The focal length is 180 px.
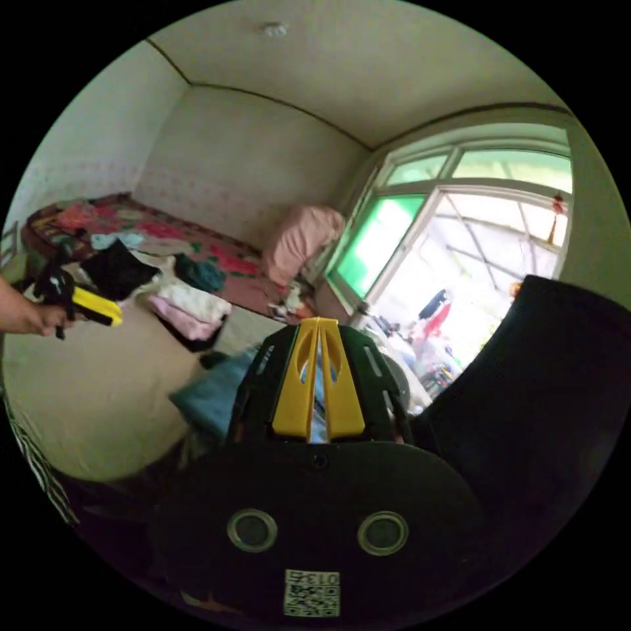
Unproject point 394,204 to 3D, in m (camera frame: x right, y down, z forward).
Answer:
(0.811, -1.232, 1.621)

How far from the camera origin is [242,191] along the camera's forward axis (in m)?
2.244

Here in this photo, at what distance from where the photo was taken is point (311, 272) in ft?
6.656

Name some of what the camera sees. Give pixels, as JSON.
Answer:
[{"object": "black t-shirt", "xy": [120, 269]}]

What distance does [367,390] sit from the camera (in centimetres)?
7.2

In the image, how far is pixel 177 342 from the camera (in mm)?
650

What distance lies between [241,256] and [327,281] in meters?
1.095

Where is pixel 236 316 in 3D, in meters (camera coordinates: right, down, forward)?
(-0.428, -0.027, 0.921)

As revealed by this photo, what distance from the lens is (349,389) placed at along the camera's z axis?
0.238 ft

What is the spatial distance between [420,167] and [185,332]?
2636 millimetres

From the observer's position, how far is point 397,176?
177.2 centimetres

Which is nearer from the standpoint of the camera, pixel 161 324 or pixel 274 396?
pixel 274 396

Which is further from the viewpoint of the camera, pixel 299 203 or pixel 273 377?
pixel 299 203

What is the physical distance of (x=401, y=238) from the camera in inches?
50.48

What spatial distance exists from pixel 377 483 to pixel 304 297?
1.972 metres

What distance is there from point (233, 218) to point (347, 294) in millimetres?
2139

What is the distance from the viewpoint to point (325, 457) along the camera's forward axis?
4.6 centimetres

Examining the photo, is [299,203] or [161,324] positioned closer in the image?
[161,324]
